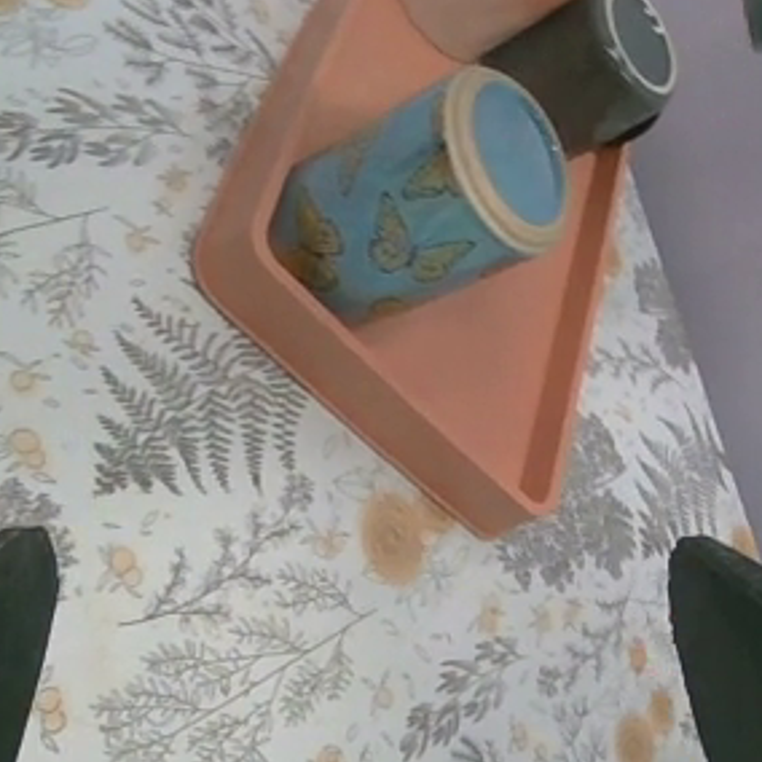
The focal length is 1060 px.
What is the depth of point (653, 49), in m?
0.62
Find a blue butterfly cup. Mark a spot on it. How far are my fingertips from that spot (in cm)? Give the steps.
Where the fingertips would meet: pixel (358, 556), depth: about 14.9 cm
Blue butterfly cup: pixel (438, 197), depth: about 42.1 cm
Forward = object depth - fingertip depth = 42.1 - 14.9 = 27.2 cm
Right of the fingertips: about 3.0 cm
Down from the fingertips: about -11.0 cm
Distance = sqrt(forward^2 + right^2 + down^2) = sqrt(27.2^2 + 3.0^2 + (-11.0)^2) = 29.5 cm
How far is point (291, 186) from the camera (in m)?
0.48
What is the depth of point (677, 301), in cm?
83.5
